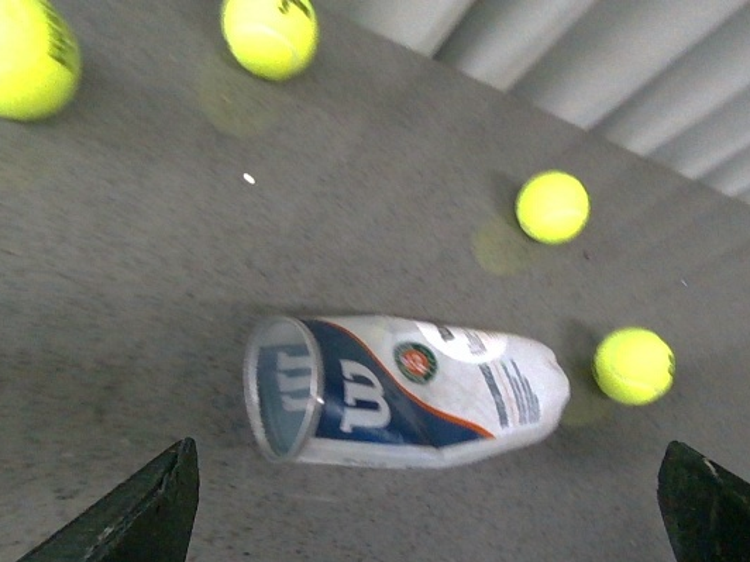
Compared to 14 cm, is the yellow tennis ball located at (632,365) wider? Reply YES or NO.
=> NO
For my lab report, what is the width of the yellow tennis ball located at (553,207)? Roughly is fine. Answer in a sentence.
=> From the image, the width of the yellow tennis ball located at (553,207) is estimated at 6 cm.
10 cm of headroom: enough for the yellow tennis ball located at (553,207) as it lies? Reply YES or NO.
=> YES
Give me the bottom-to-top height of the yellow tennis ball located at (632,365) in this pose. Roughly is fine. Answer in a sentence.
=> In this pose, the height of the yellow tennis ball located at (632,365) is 6 cm.
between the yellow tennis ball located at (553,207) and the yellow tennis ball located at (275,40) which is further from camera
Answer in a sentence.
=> Comparing how far the yellow tennis ball located at (553,207) and the yellow tennis ball located at (275,40) are from the camera, the farther is the yellow tennis ball located at (553,207).
